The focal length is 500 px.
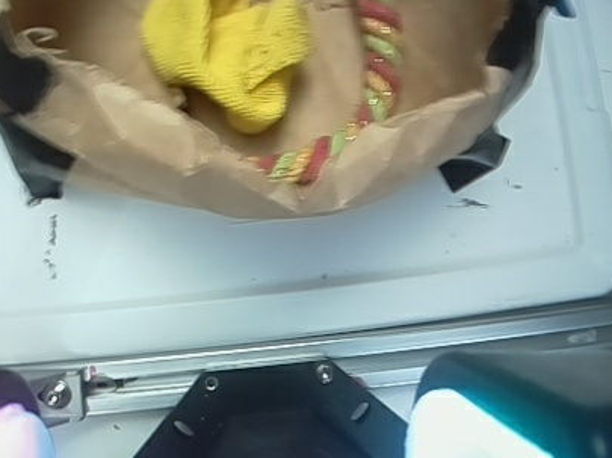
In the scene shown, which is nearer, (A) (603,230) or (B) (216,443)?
(B) (216,443)

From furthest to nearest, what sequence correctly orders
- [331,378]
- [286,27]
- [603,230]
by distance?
[603,230] > [331,378] > [286,27]

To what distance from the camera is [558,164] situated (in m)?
0.312

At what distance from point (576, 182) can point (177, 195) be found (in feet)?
0.813

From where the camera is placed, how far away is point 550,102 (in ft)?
1.028

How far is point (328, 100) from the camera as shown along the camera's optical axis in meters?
0.279

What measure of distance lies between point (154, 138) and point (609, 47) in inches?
11.83

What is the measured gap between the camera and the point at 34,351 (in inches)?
10.13

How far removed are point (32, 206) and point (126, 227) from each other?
56 millimetres

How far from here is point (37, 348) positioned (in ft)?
0.845

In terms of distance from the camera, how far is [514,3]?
17.6 centimetres

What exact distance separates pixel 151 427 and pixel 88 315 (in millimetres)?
72

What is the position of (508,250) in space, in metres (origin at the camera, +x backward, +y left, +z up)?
(-0.303, -0.115, -0.012)

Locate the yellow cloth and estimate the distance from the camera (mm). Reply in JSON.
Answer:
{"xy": [224, 26], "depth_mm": 253}

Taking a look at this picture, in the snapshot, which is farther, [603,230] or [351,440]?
[603,230]

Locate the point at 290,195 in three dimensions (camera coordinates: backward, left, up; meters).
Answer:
(-0.159, 0.004, 0.010)

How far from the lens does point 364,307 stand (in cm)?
28.8

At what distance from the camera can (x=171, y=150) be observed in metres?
0.153
